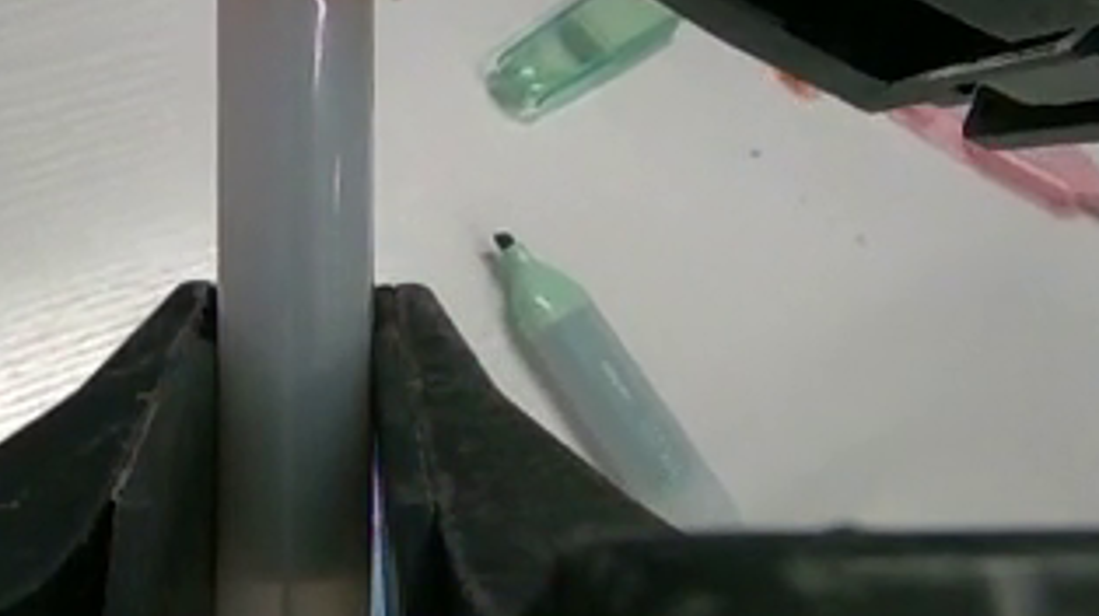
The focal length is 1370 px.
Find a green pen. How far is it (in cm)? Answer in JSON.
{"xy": [638, 442], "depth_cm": 37.5}
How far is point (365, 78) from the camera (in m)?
0.129
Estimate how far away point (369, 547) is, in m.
0.076
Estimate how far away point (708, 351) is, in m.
0.407
